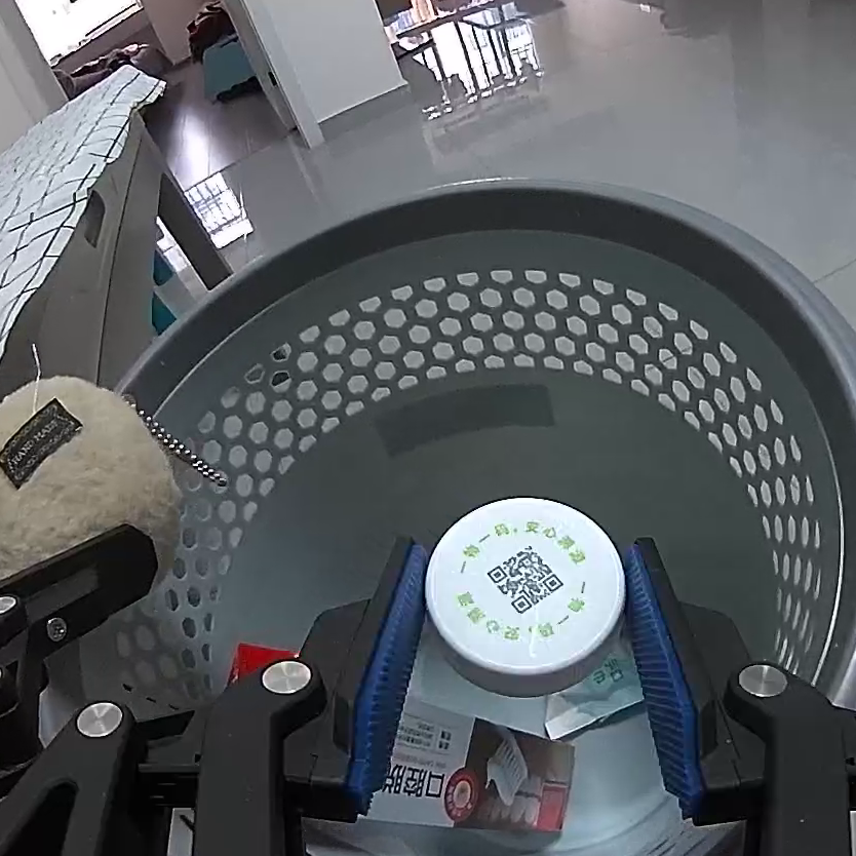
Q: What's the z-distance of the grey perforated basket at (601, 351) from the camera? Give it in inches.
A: 10.2 inches.
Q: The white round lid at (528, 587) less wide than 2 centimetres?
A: Nope.
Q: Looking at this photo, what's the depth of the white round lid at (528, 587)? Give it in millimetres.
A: 115 millimetres.
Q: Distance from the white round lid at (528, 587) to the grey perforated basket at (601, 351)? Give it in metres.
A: 0.159 metres.
